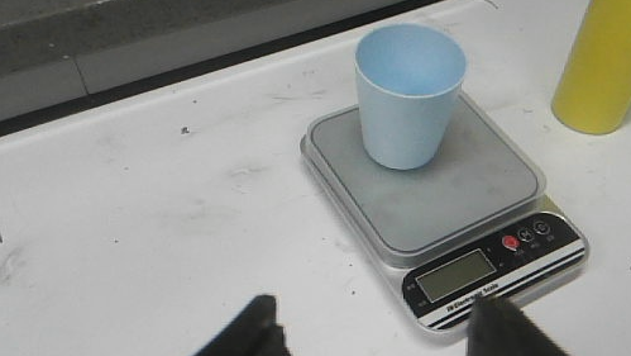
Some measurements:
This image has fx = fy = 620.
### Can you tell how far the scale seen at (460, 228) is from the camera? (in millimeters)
Somewhere near 428 millimeters.

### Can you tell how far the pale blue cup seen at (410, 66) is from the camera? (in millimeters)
Somewhere near 442 millimeters.

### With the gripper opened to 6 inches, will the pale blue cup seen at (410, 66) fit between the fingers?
yes

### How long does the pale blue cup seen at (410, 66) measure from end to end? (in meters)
It's about 0.099 meters long.

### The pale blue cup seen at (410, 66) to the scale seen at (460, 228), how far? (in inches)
roughly 4.7 inches

